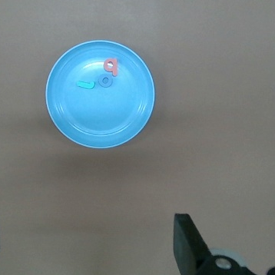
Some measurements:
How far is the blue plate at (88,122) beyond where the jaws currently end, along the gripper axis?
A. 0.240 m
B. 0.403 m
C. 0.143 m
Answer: B
